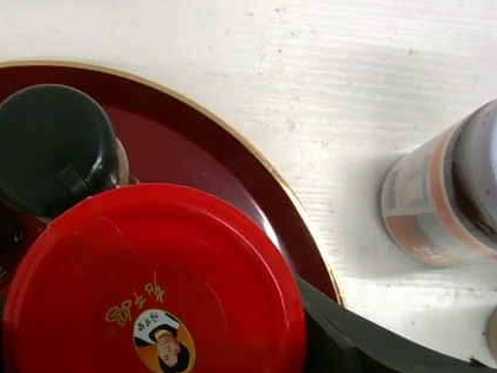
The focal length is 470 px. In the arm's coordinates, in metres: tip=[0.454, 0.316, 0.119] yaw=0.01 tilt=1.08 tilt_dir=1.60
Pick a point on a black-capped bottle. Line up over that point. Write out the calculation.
Black-capped bottle: pixel (51, 148)
Going straight down, the gripper lands at: (164, 281)
Gap right in the picture ≈ -0.031 m
Gap up in the picture ≈ 0.037 m
Picture right, in the arm's axes = (cos(yaw), sin(yaw)) = (cos(0.01), sin(0.01)) = (1.000, 0.010)
Picture up, in the arm's axes = (-sin(yaw), cos(yaw)) = (-0.010, 1.000)
Move = gap right · picture right + gap up · picture up = -0.031 · (1.000, 0.010) + 0.037 · (-0.010, 1.000) = (-0.031, 0.037) m
New position = tip + move = (0.454, 0.316) + (-0.031, 0.037) = (0.423, 0.353) m
Length of the move = √((-0.031)² + 0.037²) = 0.048 m
Lined up before the move (within 0.02 m)? 0.048 ≥ 0.02, so no
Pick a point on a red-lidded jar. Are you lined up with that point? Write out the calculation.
Red-lidded jar: pixel (154, 334)
Going straight down, the gripper lands at: (164, 281)
Gap right in the picture ≈ 0.003 m
Gap up in the picture ≈ -0.016 m
Picture right, in the arm's axes = (cos(yaw), sin(yaw)) = (cos(0.01), sin(0.01)) = (1.000, 0.010)
Picture up, in the arm's axes = (-sin(yaw), cos(yaw)) = (-0.010, 1.000)
Move = gap right · picture right + gap up · picture up = 0.003 · (1.000, 0.010) + (-0.016) · (-0.010, 1.000) = (0.003, -0.016) m
New position = tip + move = (0.454, 0.316) + (0.003, -0.016) = (0.457, 0.300) m
Length of the move = √(0.003² + (-0.016)²) = 0.016 m
Lined up (within 0.02 m)? 0.016 < 0.02, so yes
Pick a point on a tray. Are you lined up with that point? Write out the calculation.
Tray: pixel (272, 205)
Going straight down, the gripper lands at: (164, 281)
Gap right in the picture ≈ 0.047 m
Gap up in the picture ≈ 0.042 m
Picture right, in the arm's axes = (cos(yaw), sin(yaw)) = (cos(0.01), sin(0.01)) = (1.000, 0.010)
Picture up, in the arm's axes = (-sin(yaw), cos(yaw)) = (-0.010, 1.000)
Move = gap right · picture right + gap up · picture up = 0.047 · (1.000, 0.010) + 0.042 · (-0.010, 1.000) = (0.047, 0.042) m
New position = tip + move = (0.454, 0.316) + (0.047, 0.042) = (0.501, 0.358) m
Length of the move = √(0.047² + 0.042²) = 0.063 m
Lined up (within 0.02 m)? 0.063 ≥ 0.02, so no
